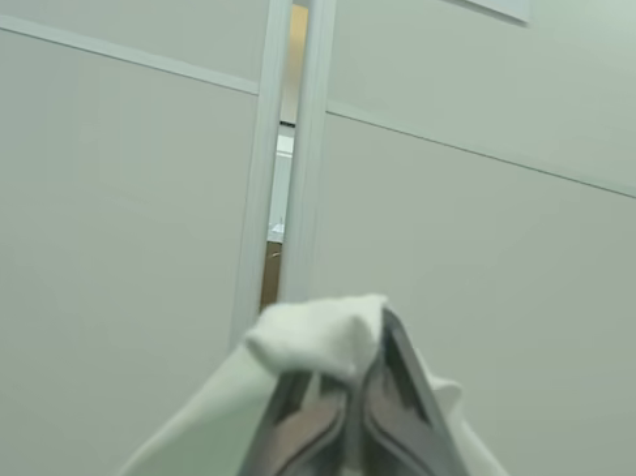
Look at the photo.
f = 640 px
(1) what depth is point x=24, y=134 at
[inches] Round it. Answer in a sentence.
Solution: Looking through the camera, point x=24, y=134 is about 28 inches away.
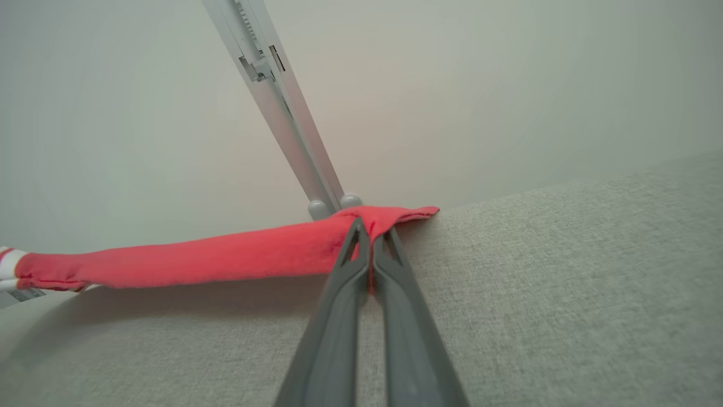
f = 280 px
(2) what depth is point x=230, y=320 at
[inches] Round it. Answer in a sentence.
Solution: Looking through the camera, point x=230, y=320 is about 7 inches away.
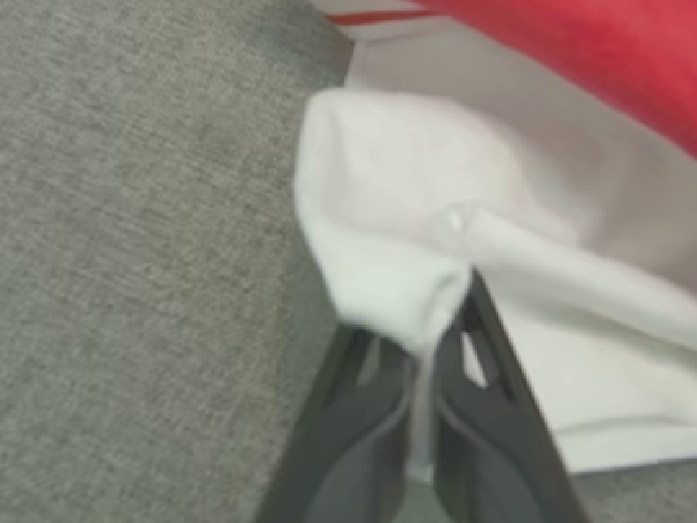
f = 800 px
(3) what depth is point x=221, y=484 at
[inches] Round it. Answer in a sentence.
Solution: Looking through the camera, point x=221, y=484 is about 4 inches away.
